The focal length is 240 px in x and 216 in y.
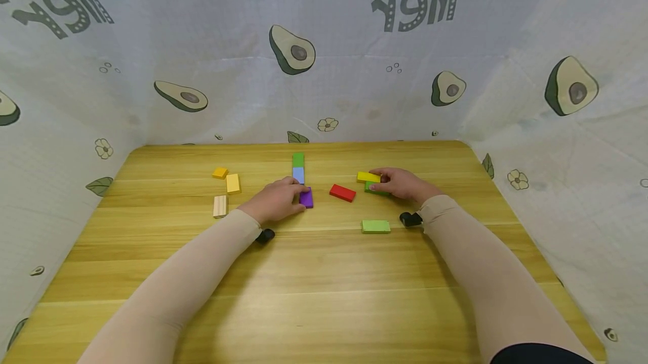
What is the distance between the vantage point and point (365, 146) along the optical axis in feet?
2.29

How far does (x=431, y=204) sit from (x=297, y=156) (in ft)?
1.18

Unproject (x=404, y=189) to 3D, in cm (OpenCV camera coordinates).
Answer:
(19.5, 1.9, 51.2)

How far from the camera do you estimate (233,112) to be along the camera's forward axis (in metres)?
0.59

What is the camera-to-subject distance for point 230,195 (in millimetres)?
589

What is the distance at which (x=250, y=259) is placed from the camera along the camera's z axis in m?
0.49

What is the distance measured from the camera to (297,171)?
61.9 centimetres

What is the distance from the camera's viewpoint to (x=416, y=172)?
0.65m

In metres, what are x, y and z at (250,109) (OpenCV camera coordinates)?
(-0.158, -0.201, 0.588)

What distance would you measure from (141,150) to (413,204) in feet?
2.45

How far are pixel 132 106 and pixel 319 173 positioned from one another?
477 millimetres

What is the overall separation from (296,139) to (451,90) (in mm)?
417

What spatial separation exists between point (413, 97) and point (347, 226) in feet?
1.26

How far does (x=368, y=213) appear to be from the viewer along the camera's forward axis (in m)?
0.56

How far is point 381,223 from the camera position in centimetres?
52.9

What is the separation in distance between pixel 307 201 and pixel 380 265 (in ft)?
0.73

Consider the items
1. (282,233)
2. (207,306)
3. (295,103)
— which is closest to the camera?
(207,306)

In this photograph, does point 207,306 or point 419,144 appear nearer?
point 207,306

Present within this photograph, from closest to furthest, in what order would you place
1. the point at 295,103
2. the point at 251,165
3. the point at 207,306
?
the point at 207,306 < the point at 295,103 < the point at 251,165

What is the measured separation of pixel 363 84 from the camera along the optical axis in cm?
54.5

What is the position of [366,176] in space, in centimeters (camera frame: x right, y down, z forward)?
(13.5, -1.5, 61.4)

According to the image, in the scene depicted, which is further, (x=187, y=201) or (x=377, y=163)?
(x=377, y=163)

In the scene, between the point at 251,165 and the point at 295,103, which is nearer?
the point at 295,103
